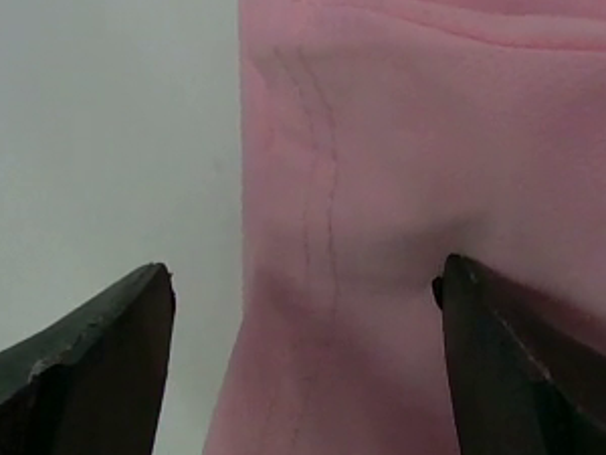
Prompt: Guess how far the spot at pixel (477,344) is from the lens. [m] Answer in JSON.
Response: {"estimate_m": 0.118}

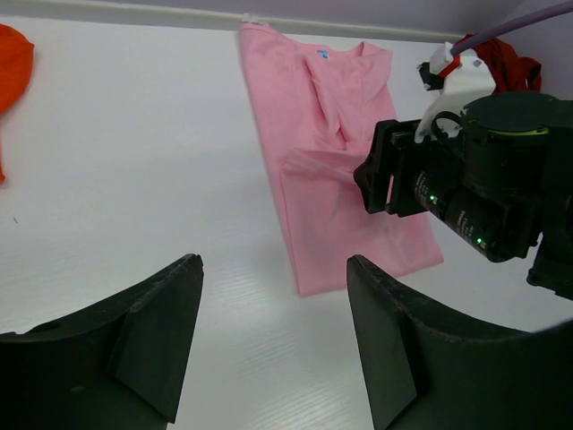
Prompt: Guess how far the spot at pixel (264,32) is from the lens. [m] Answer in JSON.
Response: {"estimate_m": 0.502}

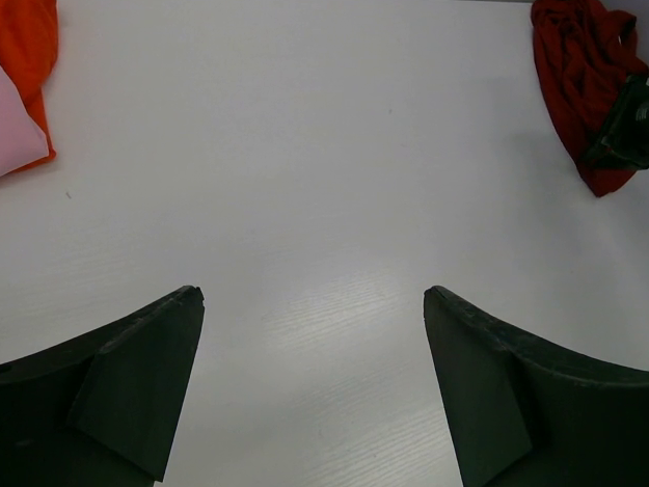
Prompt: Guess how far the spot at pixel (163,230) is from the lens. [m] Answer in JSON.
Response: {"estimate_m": 0.369}

